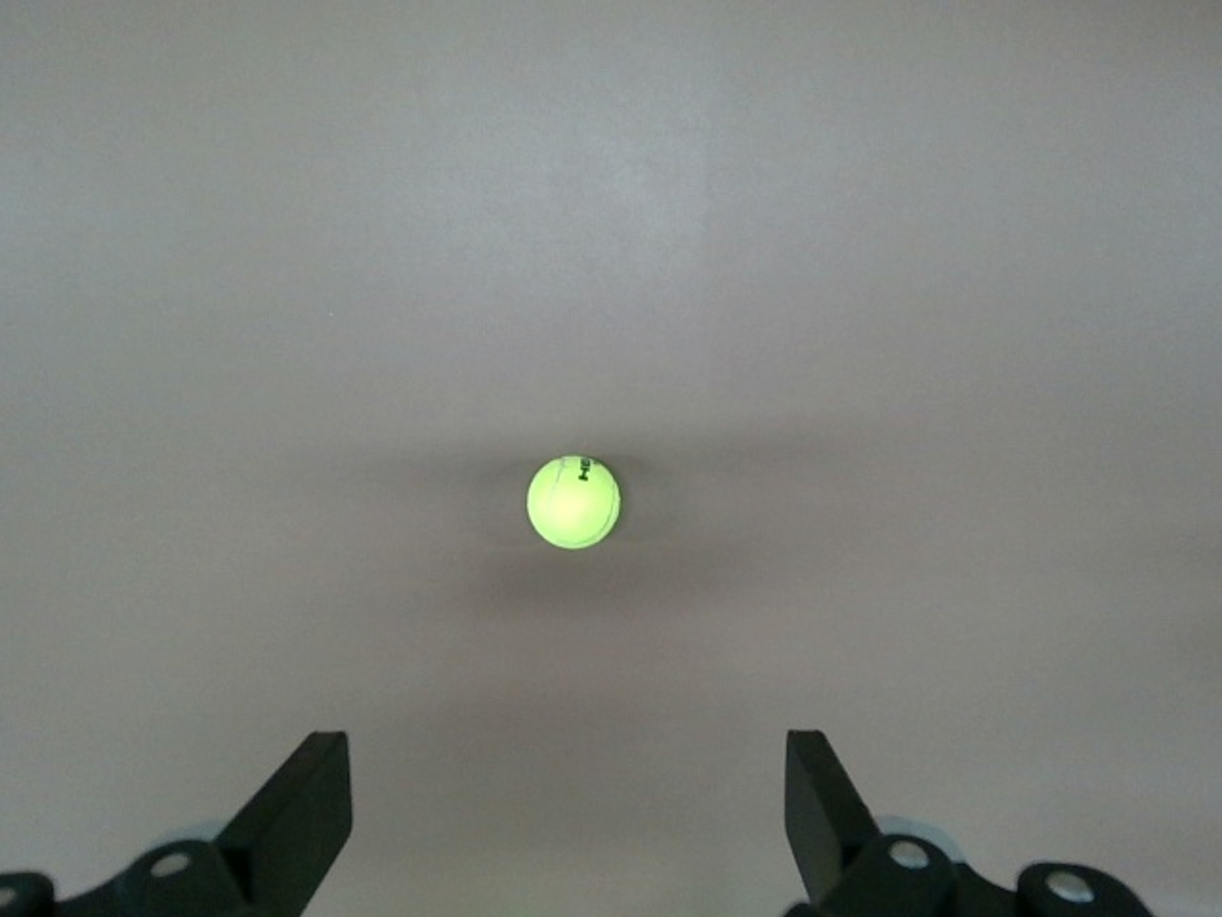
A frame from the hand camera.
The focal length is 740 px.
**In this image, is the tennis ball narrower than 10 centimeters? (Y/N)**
Y

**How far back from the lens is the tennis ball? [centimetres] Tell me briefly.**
Estimated at 49.4 centimeters.

